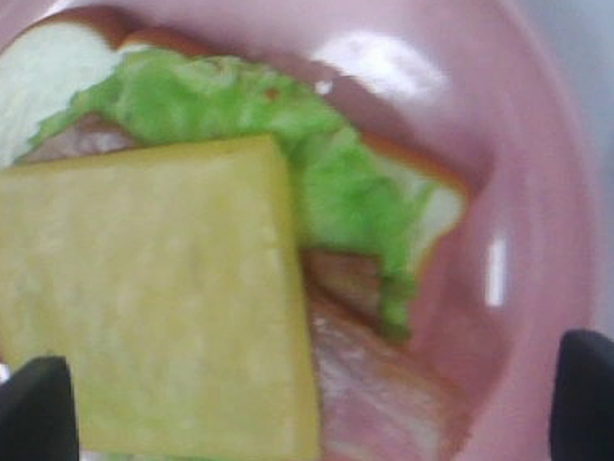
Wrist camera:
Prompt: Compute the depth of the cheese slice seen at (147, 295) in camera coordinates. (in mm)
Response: 199 mm

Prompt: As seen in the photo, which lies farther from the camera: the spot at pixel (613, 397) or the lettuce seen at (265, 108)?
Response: The lettuce seen at (265, 108)

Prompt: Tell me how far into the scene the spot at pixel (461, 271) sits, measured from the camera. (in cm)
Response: 21.5 cm

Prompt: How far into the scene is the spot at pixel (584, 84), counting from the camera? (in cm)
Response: 20.2 cm

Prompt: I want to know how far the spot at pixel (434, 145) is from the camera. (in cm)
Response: 20.8 cm

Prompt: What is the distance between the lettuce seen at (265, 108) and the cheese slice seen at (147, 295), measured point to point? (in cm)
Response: 5.4 cm

